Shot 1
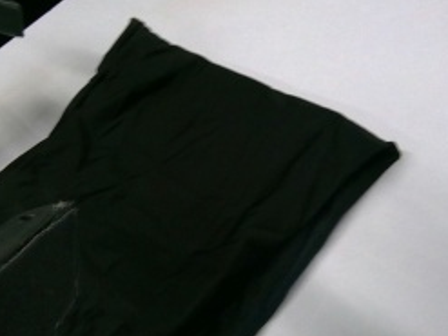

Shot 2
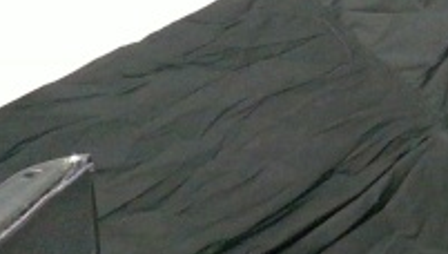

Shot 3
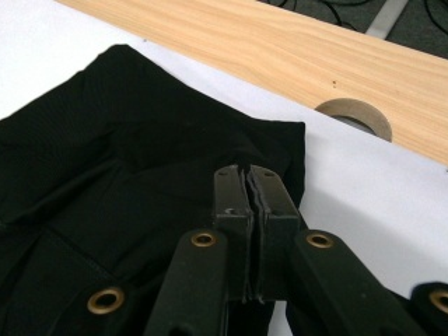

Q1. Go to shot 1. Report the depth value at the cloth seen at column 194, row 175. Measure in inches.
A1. 9.2

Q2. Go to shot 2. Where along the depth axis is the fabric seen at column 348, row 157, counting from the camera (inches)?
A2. 9.2

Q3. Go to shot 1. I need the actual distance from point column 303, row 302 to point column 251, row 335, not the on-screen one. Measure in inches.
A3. 1.0

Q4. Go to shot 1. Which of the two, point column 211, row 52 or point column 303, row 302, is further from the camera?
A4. point column 211, row 52

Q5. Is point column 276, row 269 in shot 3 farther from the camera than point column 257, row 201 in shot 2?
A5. no

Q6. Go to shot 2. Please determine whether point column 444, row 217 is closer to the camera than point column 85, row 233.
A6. no

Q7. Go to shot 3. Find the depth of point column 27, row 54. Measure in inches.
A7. 8.7

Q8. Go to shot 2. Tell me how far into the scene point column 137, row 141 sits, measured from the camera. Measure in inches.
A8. 10.9

